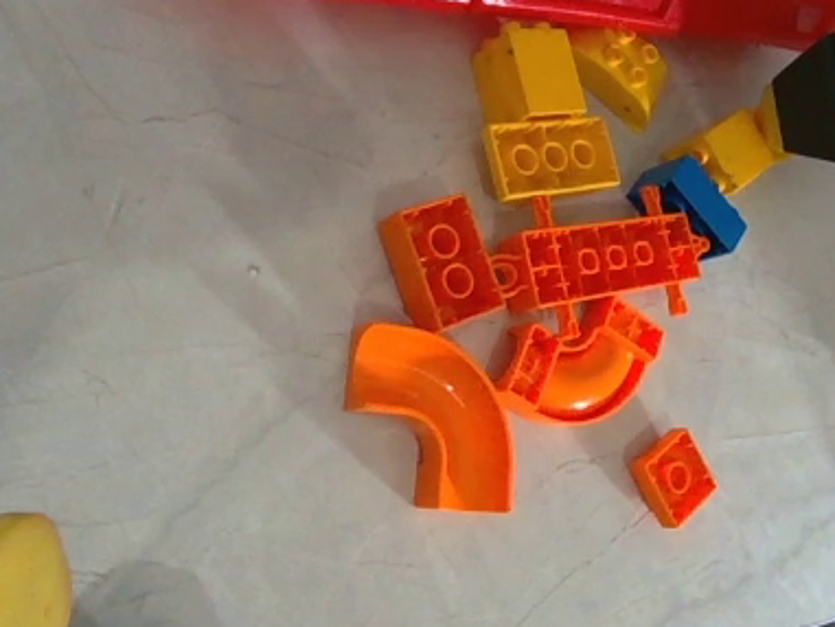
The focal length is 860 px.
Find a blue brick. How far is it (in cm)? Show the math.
Location: (687, 187)
Opposite edges: (650, 168), (733, 250)
Size in pixels = √((733 - 650)² + (250 - 168)²) = 117 px
Physical size ≈ 5.4 cm
Depth = focal length · physical size / size in pixels = 860 · 5.4 / 117 = 39.7 cm
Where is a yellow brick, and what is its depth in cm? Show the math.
Location: (527, 71)
Opposite edges: (477, 77), (575, 66)
Size in pixels = √((575 - 477)² + (77 - 66)²) = 99 px
Physical size ≈ 4.3 cm
Depth = focal length · physical size / size in pixels = 860 · 4.3 / 99 = 37.4 cm
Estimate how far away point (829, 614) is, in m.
0.42
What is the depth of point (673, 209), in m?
0.40
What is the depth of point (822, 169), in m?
0.51
